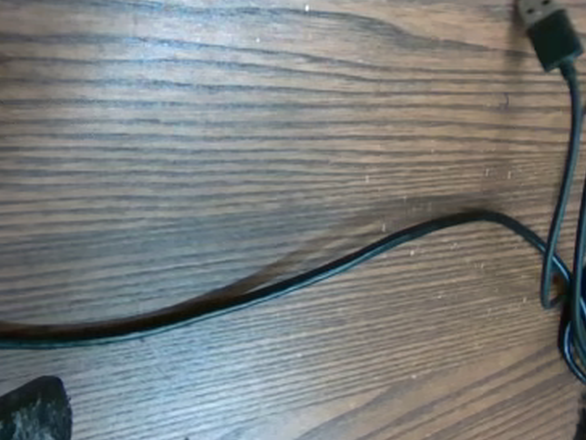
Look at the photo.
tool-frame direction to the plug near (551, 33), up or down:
Up.
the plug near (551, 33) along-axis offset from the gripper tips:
143 millimetres.
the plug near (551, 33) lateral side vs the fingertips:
Right.
